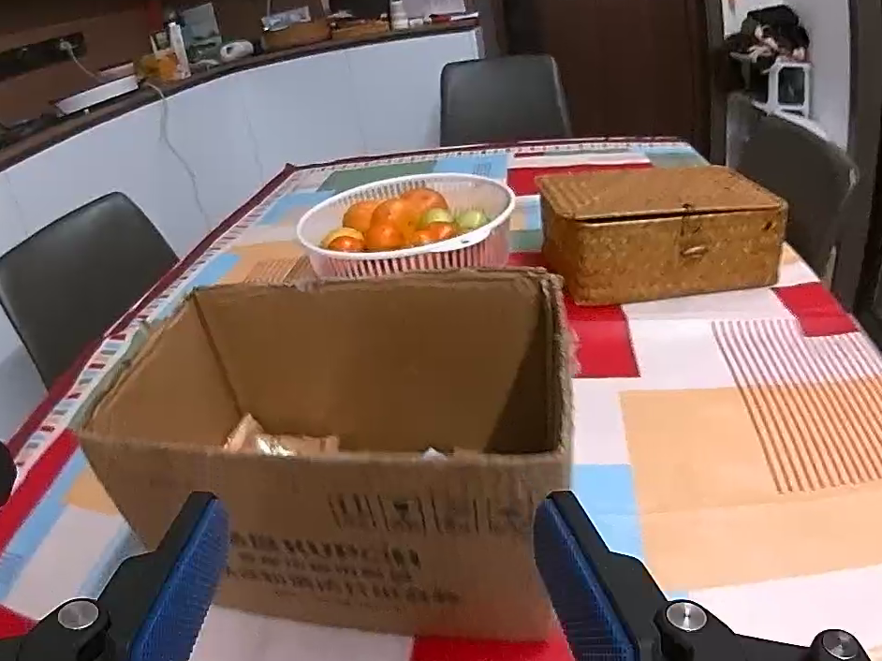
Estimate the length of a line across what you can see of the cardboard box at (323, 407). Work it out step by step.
Physical size ≈ 19.7 cm
Edges: (314, 620), (329, 282)
Apparent size = √((329 - 314)² + (620 - 282)²) = 338 px
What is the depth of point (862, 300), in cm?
151.6
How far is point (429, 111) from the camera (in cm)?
190.0
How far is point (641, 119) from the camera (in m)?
2.16
